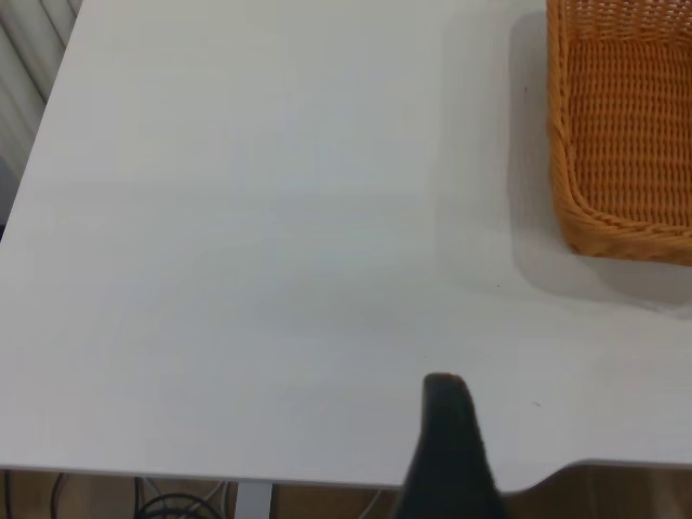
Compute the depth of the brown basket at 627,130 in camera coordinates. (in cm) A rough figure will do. Somewhere near 58 cm.
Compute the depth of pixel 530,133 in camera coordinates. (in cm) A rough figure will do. Somewhere near 59 cm.
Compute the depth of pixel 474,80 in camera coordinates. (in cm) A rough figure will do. Somewhere near 61 cm.
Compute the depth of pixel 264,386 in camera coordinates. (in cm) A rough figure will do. Somewhere near 48 cm.
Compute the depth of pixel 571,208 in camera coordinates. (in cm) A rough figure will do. Somewhere near 46 cm.
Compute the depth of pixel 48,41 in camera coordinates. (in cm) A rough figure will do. Somewhere near 85 cm.
